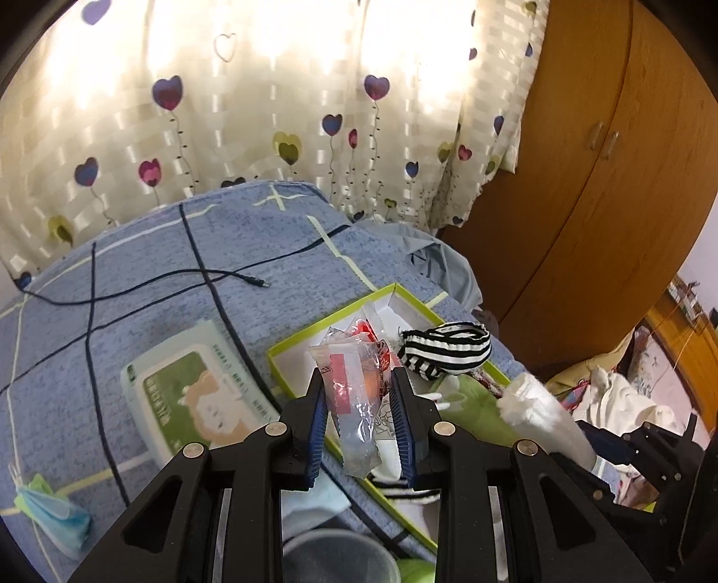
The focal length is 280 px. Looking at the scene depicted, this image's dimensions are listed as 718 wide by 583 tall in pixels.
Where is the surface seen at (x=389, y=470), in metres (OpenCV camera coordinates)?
(0.020, 0.105, 0.153)

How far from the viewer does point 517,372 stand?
26.6cm

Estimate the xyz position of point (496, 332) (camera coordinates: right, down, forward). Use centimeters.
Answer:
(40.9, 8.3, 74.6)

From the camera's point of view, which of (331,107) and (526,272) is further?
(526,272)

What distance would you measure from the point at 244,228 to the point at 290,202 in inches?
3.84

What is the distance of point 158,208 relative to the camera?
346 mm

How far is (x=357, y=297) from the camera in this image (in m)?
0.306

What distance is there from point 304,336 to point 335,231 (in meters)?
0.181

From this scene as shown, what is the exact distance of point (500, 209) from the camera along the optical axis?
0.796 m

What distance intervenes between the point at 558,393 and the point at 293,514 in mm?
897

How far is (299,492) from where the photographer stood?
129 millimetres

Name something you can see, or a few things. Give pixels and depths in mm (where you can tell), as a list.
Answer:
- brown wardrobe [605, 179]
- clear plastic packet [354, 395]
- wipes pack [197, 395]: 137 mm

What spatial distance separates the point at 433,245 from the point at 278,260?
0.463 m

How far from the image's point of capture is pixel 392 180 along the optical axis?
2.205 feet

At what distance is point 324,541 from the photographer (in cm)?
10.3

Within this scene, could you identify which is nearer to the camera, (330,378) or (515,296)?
(330,378)

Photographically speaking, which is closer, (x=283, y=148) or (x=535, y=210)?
(x=283, y=148)

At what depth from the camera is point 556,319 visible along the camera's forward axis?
0.761m
